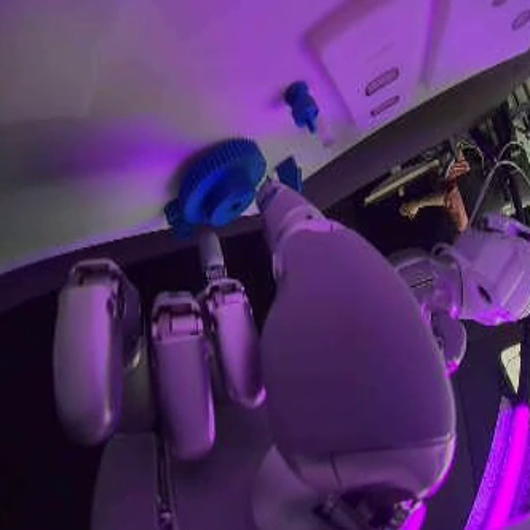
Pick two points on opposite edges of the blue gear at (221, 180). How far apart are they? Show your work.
Actual size: about 7.9 cm
Edge pixels: (173, 229), (257, 145)
Apparent size = sqrt((257 - 173)^2 + (229 - 145)^2) = 119 px
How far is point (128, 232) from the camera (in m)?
0.148
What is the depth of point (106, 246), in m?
0.151
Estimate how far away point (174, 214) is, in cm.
14.5
